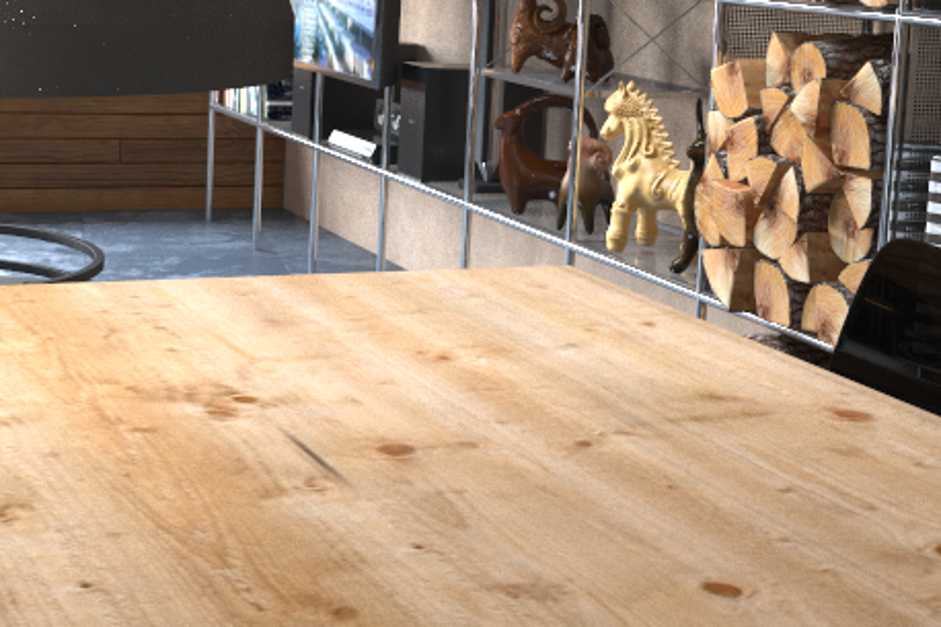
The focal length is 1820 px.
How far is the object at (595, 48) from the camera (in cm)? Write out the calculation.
Edge pixels: (593, 13), (593, 83)
True span ≈ 16.0 cm
Apparent span = 83 − 13 = 70 px
Distance = focal length × true span ÷ apparent span = 1820 × 16.0 ÷ 70 = 416.0 cm
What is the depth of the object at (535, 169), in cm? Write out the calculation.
Edge pixels: (532, 98), (522, 212)
True span ≈ 27.6 cm
Apparent span = √((532 − 522)² + (212 − 98)²) = 114 px
Distance = focal length × true span ÷ apparent span = 1820 × 27.6 ÷ 114 = 440.6 cm
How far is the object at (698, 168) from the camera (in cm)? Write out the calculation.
Edge pixels: (700, 97), (674, 275)
True span ≈ 36.1 cm
Apparent span = √((700 − 674)² + (275 − 97)²) = 180 px
Distance = focal length × true span ÷ apparent span = 1820 × 36.1 ÷ 180 = 365.0 cm
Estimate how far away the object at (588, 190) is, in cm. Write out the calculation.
Edge pixels: (604, 139), (585, 233)
True span ≈ 21.8 cm
Apparent span = √((604 − 585)² + (233 − 139)²) = 96 px
Distance = focal length × true span ÷ apparent span = 1820 × 21.8 ÷ 96 = 413.3 cm
